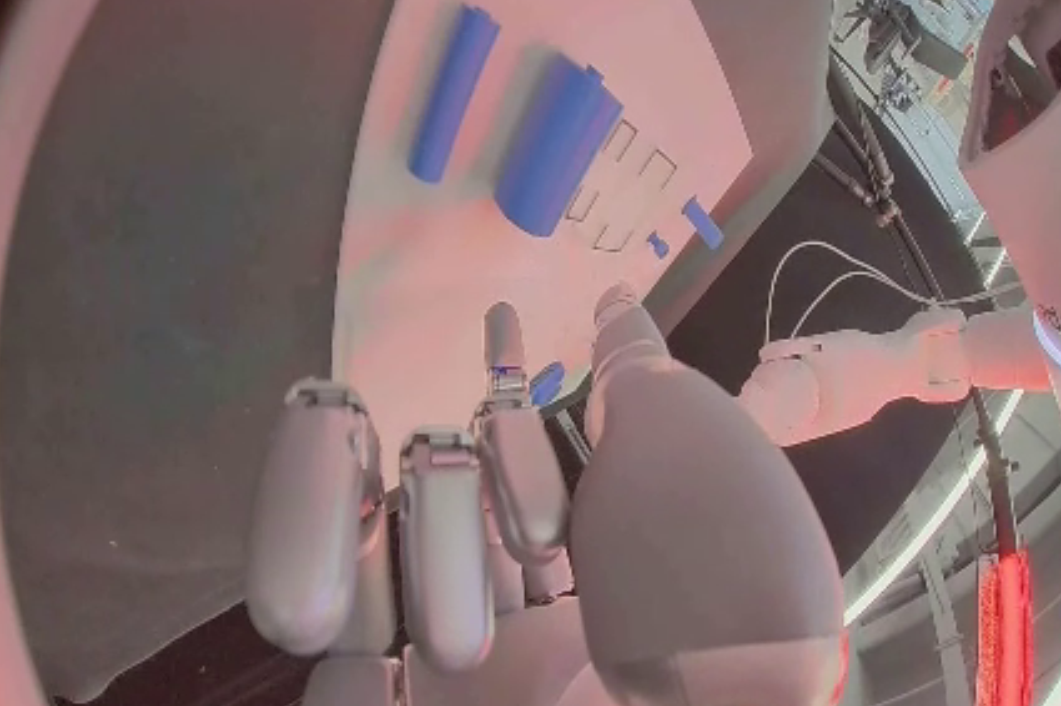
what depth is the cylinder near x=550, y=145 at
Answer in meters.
It's 0.122 m away.

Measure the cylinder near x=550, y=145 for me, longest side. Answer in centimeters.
Somewhere around 6.2 cm.

